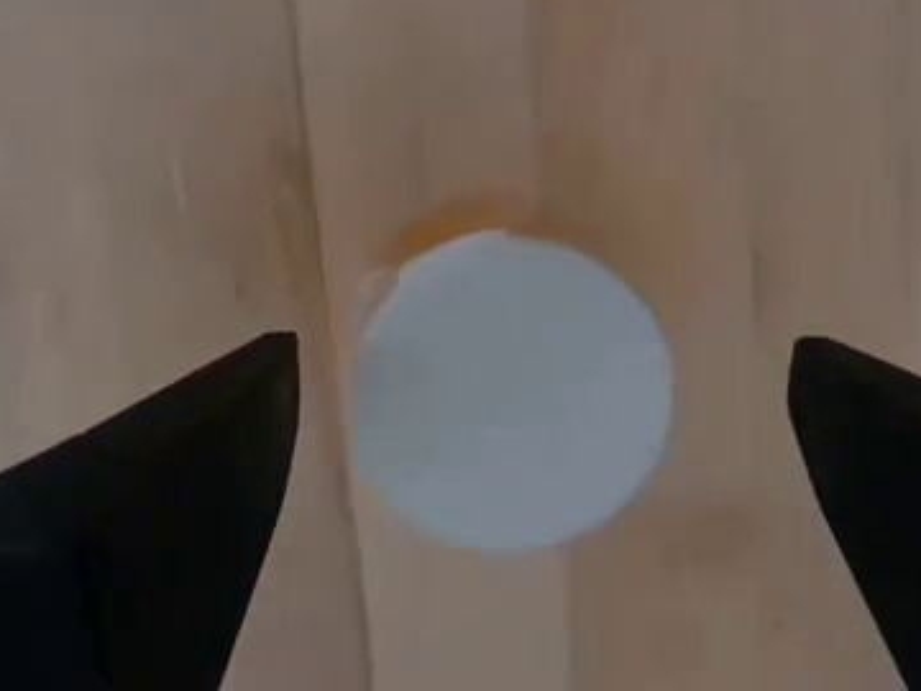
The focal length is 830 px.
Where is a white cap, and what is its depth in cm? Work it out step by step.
Pixel: (512, 387)
Edges: (368, 313), (649, 477)
Apparent span = sqrt((649 - 368)**2 + (477 - 313)**2) = 325 px
Physical span ~ 4.8 cm
Depth = focal length * physical span / apparent span = 830 * 4.8 / 325 = 12.3 cm
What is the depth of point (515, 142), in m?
0.18
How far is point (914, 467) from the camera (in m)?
0.08
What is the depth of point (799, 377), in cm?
10.8
